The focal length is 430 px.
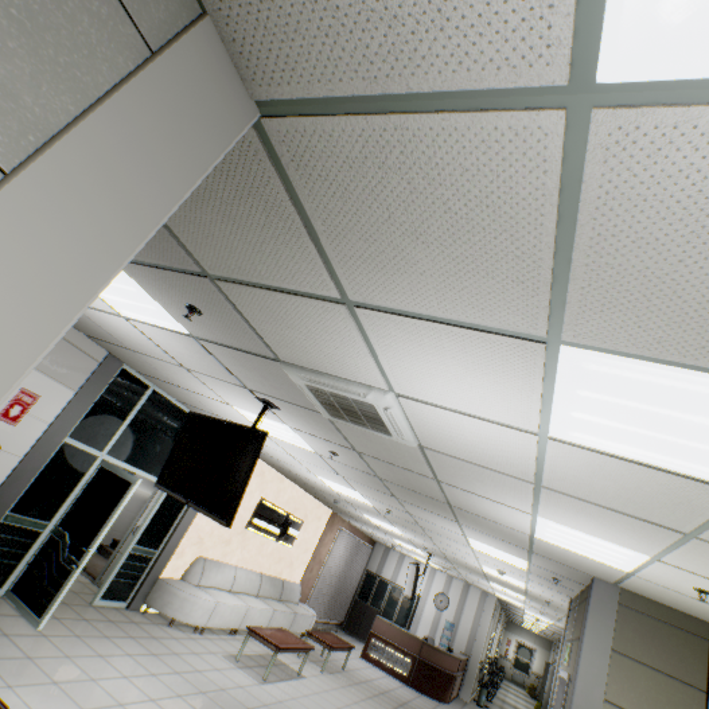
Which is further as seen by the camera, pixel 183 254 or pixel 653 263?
pixel 183 254

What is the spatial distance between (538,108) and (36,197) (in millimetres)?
1157

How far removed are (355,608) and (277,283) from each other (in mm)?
17176

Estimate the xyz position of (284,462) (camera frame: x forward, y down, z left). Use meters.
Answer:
(8.73, 2.13, 1.36)

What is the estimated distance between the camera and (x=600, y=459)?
8.01 feet

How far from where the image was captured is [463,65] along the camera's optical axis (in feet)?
3.26

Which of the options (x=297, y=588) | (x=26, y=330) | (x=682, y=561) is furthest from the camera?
(x=297, y=588)

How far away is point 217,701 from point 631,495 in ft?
20.1

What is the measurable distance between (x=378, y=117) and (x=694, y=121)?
766mm

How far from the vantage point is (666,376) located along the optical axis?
1.59m

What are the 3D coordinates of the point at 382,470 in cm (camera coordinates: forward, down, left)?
(532, 142, -36)

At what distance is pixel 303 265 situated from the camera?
2.08m

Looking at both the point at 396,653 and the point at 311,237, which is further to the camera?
the point at 396,653

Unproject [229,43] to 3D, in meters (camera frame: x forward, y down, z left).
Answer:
(1.24, -0.89, 0.35)

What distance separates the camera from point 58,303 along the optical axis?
104cm

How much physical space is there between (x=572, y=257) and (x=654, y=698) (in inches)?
228

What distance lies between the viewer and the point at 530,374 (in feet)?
6.58

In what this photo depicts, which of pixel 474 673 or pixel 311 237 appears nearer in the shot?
pixel 311 237

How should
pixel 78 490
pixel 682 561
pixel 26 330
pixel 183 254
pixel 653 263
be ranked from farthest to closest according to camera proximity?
pixel 78 490
pixel 682 561
pixel 183 254
pixel 653 263
pixel 26 330

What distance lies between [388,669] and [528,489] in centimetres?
1222

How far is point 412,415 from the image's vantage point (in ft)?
10.5

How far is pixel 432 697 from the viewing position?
12205mm

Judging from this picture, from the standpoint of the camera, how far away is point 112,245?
1116 mm
